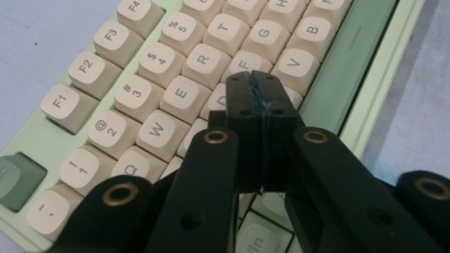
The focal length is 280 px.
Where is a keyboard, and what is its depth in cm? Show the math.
Location: (306, 21)
Edges: (21, 128), (418, 9)
Apparent size = sqrt((418 - 21)**2 + (128 - 9)**2) = 414 px
True size ~ 19.5 cm
Depth = focal length * true size / apparent size = 280 * 19.5 / 414 = 13.2 cm
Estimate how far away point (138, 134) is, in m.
0.115
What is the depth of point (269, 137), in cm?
8.4
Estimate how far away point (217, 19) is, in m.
0.132
